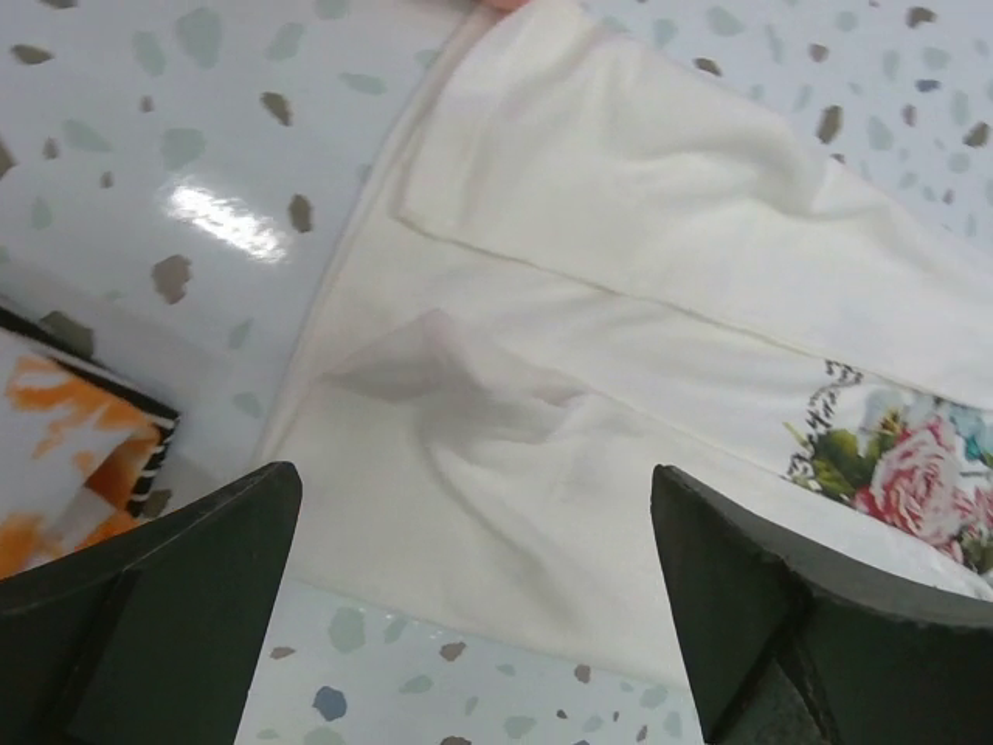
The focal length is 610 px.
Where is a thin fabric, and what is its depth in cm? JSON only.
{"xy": [605, 278], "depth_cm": 26.2}
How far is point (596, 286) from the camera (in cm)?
26.1
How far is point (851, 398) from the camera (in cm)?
31.4
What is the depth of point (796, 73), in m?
0.284
